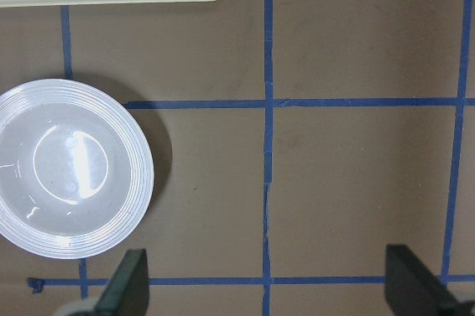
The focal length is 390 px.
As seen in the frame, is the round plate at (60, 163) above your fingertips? Yes
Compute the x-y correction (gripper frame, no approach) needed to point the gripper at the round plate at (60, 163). Left 9.2 inches and down 1.3 inches
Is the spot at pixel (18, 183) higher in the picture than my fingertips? Yes
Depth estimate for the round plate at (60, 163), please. Approximately 19.2 inches
